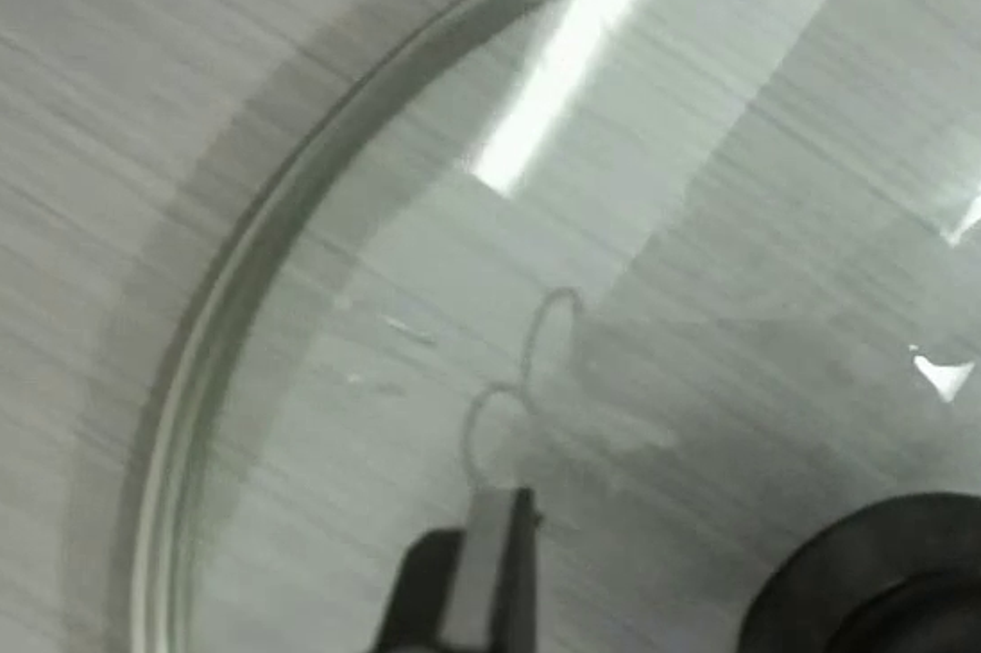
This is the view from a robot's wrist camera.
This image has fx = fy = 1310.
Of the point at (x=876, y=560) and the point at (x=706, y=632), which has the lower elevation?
The point at (x=706, y=632).
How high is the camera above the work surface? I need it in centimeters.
Roughly 22.9 cm.
